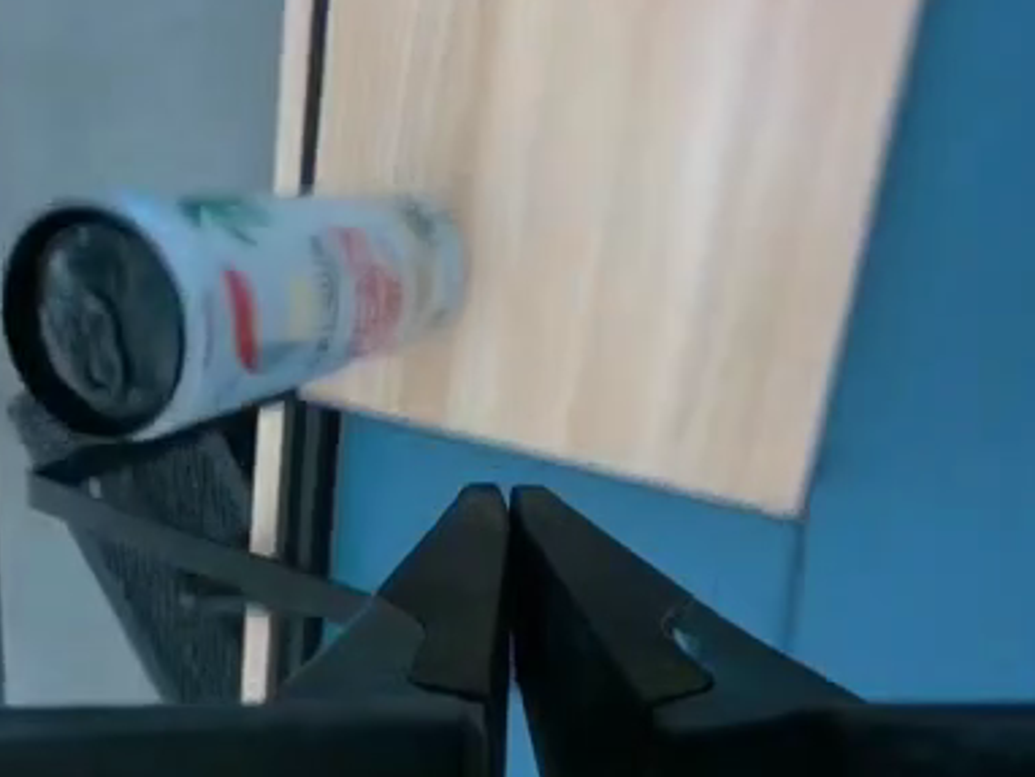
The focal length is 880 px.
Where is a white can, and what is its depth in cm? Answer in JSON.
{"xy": [226, 315], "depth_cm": 18.1}
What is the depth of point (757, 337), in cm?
27.4
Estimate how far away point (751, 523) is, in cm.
33.6
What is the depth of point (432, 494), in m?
0.39
